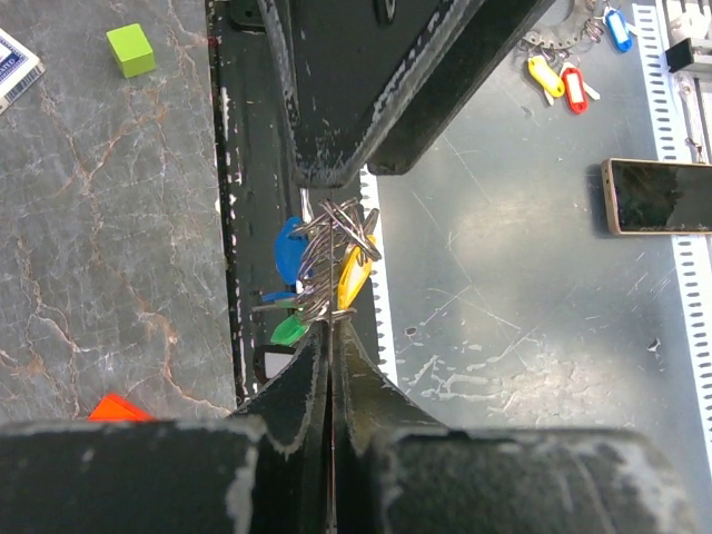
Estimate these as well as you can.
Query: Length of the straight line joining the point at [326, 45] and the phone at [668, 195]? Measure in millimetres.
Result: About 538 mm
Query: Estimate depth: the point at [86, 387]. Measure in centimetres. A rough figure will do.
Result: About 33 cm
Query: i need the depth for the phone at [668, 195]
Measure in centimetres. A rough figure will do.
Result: About 52 cm
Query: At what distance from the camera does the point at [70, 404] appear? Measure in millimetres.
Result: About 325 mm
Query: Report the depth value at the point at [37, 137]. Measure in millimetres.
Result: About 340 mm
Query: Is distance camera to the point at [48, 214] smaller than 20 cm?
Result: No
